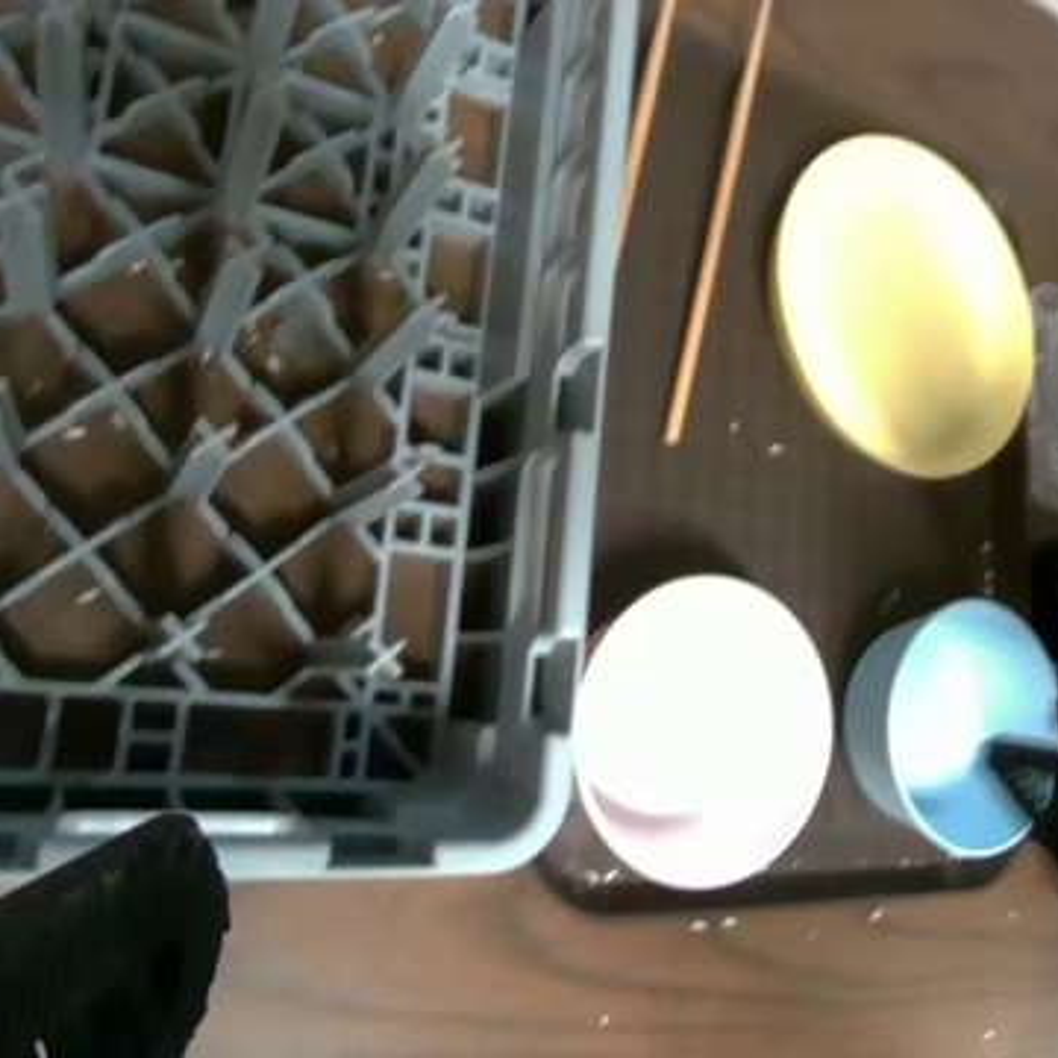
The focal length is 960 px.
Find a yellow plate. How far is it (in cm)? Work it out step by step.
Location: (900, 292)
Opposite edges: (846, 140), (958, 474)
Size in the image = sqrt((958 - 846)**2 + (474 - 140)**2) = 352 px
Physical size ~ 18.5 cm
Depth = focal length * physical size / size in the image = 960 * 18.5 / 352 = 50.5 cm
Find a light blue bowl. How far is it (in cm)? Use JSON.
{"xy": [953, 689], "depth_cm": 48.3}
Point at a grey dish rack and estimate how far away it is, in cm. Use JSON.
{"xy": [168, 251], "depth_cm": 33.0}
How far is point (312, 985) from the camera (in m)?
0.333
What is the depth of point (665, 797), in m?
0.405
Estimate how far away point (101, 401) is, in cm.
30.5
